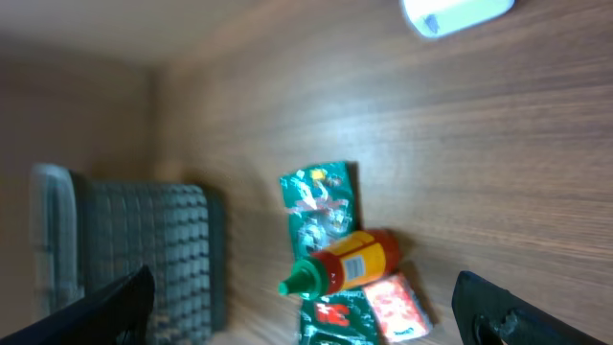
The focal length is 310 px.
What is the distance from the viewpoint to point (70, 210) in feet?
1.45

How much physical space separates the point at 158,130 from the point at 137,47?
220 millimetres

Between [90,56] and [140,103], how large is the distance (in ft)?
0.54

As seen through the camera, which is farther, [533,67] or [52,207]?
[52,207]

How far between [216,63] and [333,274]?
52.9cm

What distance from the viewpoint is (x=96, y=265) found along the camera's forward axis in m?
0.46

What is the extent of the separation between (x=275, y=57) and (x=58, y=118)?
607 millimetres

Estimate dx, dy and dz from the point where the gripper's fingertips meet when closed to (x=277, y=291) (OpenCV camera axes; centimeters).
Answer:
(-4.7, 17.9, 45.6)

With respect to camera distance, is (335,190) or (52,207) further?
(52,207)

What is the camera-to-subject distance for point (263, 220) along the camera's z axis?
57.0 centimetres

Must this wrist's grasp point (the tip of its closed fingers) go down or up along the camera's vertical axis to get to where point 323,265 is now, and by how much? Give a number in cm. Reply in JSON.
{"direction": "down", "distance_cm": 5.7}

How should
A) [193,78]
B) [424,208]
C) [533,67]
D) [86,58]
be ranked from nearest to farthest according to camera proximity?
[533,67] < [424,208] < [193,78] < [86,58]

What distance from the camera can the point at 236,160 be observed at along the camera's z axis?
62.1 centimetres

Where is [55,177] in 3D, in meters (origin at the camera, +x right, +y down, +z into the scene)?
(-0.381, 0.009, 0.472)

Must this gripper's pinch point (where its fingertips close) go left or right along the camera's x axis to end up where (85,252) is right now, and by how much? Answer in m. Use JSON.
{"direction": "left", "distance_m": 0.319}

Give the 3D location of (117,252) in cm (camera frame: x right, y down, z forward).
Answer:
(-29.7, 12.9, 49.2)

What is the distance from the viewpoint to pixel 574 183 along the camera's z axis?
278 mm

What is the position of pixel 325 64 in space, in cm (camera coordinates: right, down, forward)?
(3.2, -16.0, 46.5)

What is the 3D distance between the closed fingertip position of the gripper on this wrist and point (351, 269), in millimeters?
240

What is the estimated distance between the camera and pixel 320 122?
47.4cm

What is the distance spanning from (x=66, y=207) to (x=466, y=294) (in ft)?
1.77

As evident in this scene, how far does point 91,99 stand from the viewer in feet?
2.66

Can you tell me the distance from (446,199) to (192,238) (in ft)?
1.53

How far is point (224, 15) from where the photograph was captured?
613 millimetres

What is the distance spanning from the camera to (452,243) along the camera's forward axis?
1.152 feet

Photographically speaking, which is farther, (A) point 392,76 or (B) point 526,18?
(A) point 392,76

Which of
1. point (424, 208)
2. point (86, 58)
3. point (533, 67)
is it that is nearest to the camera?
point (533, 67)
